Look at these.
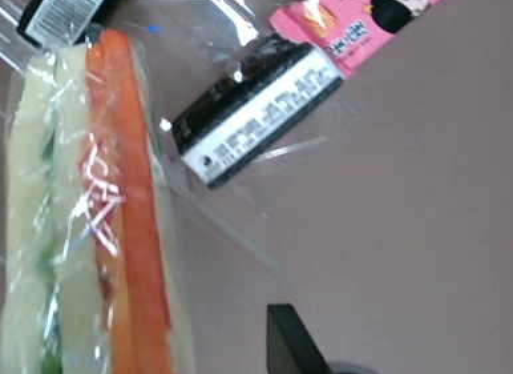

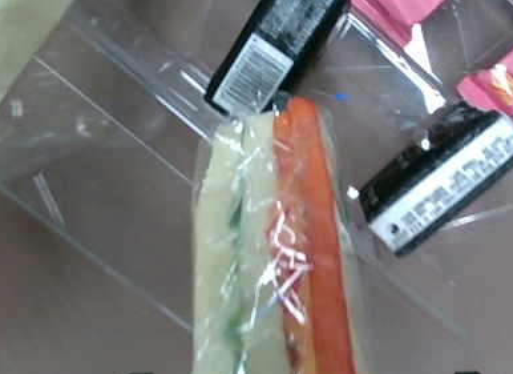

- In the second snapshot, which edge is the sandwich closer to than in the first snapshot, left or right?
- Right.
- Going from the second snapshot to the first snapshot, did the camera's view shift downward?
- Yes.
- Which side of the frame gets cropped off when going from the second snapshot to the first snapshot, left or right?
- Left.
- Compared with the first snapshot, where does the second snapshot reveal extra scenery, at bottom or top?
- Top.
